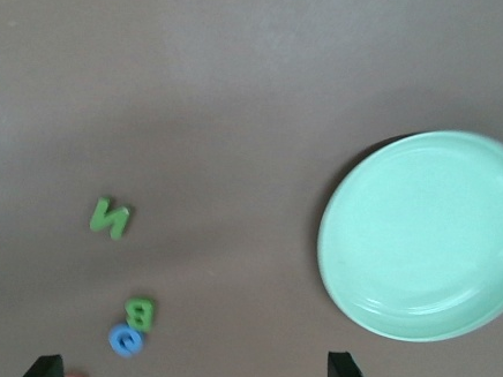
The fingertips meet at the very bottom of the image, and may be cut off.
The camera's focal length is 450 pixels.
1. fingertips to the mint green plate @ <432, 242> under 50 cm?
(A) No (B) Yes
B
